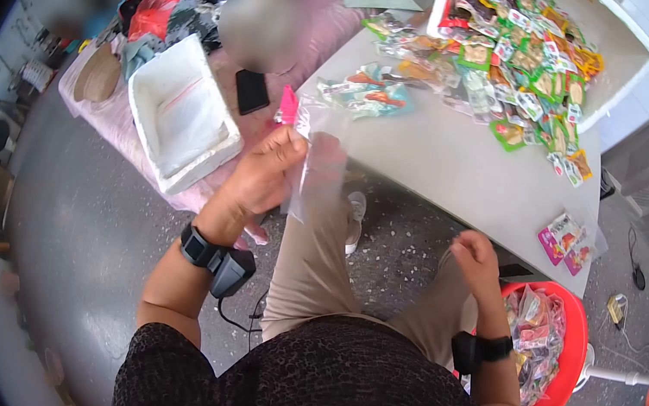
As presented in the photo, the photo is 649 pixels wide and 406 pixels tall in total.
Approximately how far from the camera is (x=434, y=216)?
2.949 ft

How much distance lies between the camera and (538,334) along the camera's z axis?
603mm

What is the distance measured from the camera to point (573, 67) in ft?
1.267

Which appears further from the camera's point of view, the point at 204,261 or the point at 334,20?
the point at 334,20

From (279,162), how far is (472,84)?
49.0cm

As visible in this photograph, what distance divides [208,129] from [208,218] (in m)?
0.320

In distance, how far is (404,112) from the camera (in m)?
0.491

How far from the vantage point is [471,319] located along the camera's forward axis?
39.3 cm

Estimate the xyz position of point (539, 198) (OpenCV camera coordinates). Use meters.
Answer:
(0.451, -0.013, 0.421)

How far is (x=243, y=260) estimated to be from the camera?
272 millimetres

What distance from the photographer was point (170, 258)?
26.8 cm

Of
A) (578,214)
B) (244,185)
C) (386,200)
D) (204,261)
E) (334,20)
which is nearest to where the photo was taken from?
(244,185)

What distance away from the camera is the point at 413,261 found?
0.859m

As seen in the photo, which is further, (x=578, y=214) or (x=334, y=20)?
(x=334, y=20)

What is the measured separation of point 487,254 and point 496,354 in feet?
0.510

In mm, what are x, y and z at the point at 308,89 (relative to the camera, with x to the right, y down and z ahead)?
(-39, -239, 523)

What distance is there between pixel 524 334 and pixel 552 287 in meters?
0.209

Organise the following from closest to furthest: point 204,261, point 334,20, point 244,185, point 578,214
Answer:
point 244,185
point 204,261
point 578,214
point 334,20

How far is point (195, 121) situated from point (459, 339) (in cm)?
66.4

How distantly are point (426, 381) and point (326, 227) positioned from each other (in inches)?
12.36

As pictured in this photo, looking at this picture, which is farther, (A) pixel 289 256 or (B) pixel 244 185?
(A) pixel 289 256

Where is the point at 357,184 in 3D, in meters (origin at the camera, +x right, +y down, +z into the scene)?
(0.115, -0.067, 0.930)

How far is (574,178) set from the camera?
1.373ft
